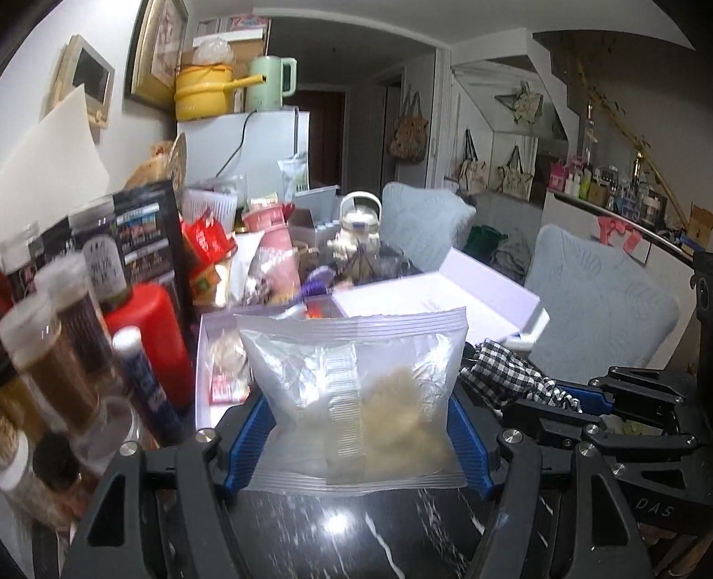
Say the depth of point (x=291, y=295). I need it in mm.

Roughly 463 millimetres.

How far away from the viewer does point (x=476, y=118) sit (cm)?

Roughly 185.1 centimetres.

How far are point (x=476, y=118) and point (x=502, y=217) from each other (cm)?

Roughly 87.9 centimetres.

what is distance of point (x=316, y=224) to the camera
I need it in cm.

Roughly 74.7 centimetres.

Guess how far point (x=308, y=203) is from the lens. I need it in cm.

Roughly 69.2 centimetres.

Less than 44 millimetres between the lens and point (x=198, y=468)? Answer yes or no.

No.

